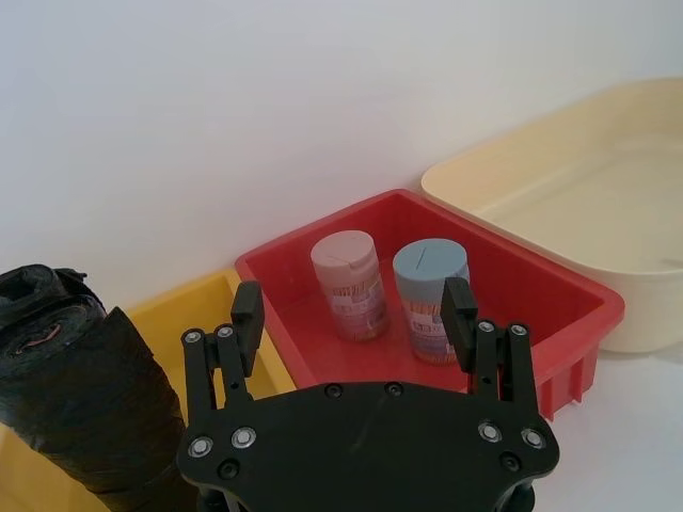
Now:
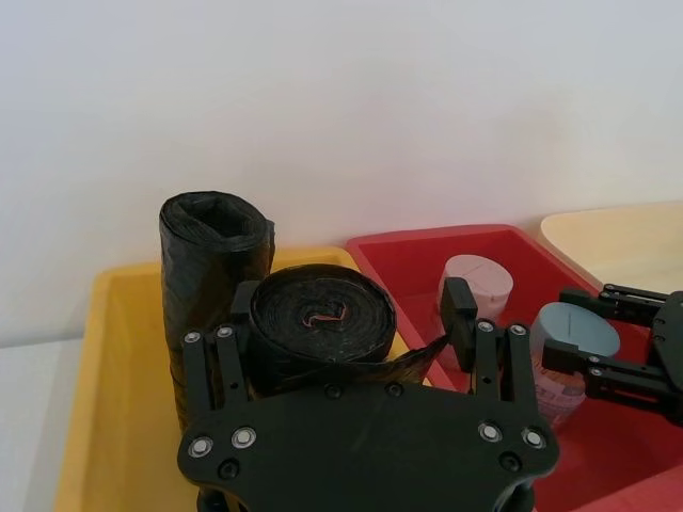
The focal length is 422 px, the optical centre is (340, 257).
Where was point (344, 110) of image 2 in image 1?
[162, 154]
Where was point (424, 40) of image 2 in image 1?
[204, 70]
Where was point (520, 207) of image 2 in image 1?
[394, 171]
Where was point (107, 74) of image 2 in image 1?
out of view
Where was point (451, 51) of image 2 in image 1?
[236, 68]
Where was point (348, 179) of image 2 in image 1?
[203, 209]
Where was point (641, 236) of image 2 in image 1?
[543, 151]
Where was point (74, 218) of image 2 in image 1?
out of view
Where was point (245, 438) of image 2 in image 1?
on the gripper
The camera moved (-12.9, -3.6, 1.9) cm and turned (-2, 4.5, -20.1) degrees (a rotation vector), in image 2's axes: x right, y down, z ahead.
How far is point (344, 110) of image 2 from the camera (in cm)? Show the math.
Match in image 1: (162, 154)
Lens distortion: small
Corrected for the turn = (162, 154) rotated by (2, -4.5, 20.1) degrees = (172, 71)
Shift in x = 172 − 344 = -172 px
Pixels from centre = 172 − 340 = -168 px
Depth = (focal length × move right − pixels from centre × move ahead) ÷ shift = (422 × (-12.9) − (-168) × 1.9) ÷ (-172) = (-5443.8 − (-319.2)) ÷ (-172) = -5124.6 ÷ (-172) = 29.8 cm
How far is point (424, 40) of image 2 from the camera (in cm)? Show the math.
Match in image 1: (204, 70)
Lens distortion: small
Corrected for the turn = (204, 70) rotated by (2, -4.5, 20.1) degrees = (243, 5)
Shift in x = 243 − 424 = -181 px
Pixels from centre = 243 − 340 = -97 px
Depth = (focal length × move right − pixels from centre × move ahead) ÷ shift = (422 × (-12.9) − (-97) × 1.9) ÷ (-181) = (-5443.8 − (-184.3)) ÷ (-181) = -5259.5 ÷ (-181) = 29.1 cm
